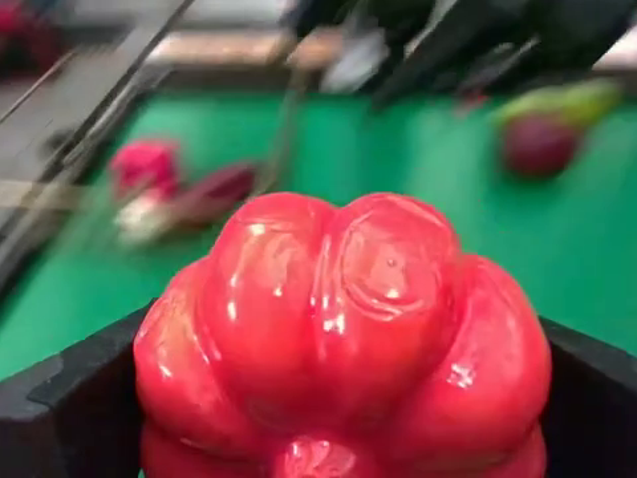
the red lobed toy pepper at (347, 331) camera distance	63 millimetres.
